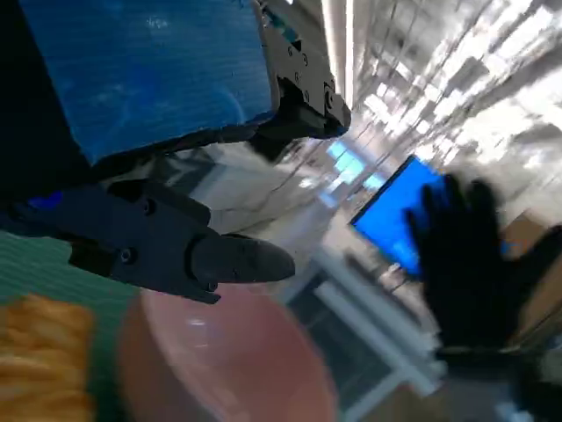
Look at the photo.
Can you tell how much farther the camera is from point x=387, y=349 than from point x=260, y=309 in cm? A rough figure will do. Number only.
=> 71
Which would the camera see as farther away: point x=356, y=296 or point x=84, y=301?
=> point x=356, y=296
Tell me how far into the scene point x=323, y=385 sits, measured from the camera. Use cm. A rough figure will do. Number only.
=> 36
